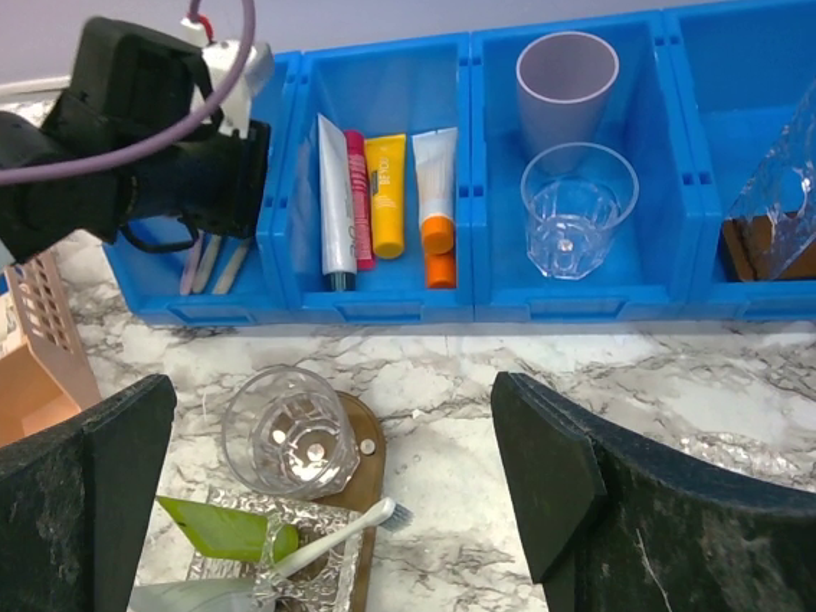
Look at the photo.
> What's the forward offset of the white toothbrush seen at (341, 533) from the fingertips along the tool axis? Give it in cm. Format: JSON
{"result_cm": 2.5}
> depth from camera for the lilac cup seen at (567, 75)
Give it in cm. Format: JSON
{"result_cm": 48.3}
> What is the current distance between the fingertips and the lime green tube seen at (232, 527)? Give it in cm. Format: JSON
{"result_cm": 21.5}
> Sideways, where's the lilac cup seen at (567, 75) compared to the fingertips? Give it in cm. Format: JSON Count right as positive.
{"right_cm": 19.3}
